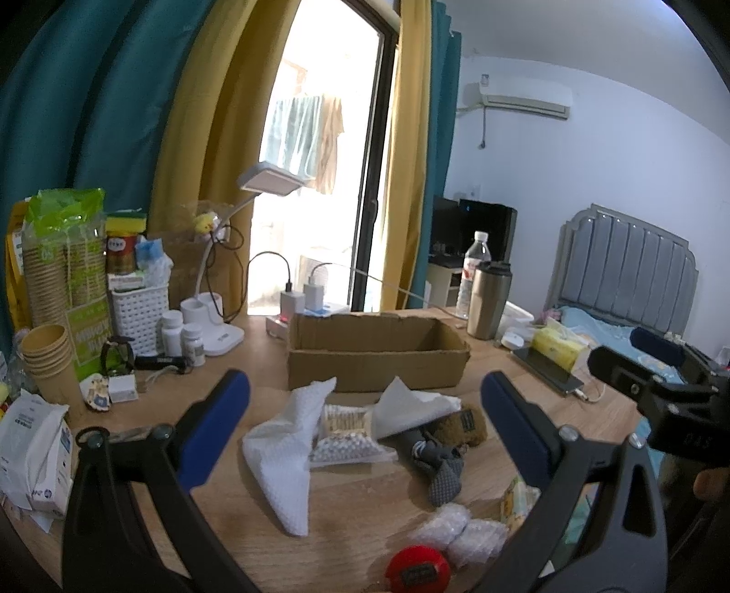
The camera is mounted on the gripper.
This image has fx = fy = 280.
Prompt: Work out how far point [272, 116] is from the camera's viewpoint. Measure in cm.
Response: 158.5

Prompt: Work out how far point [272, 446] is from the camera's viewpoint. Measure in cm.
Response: 21.8

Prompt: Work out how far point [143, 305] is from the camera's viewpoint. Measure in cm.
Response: 32.0

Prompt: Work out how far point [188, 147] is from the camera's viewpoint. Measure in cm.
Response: 44.5

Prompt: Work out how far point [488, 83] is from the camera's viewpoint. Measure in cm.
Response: 171.4

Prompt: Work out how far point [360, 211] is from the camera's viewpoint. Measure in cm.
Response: 141.0

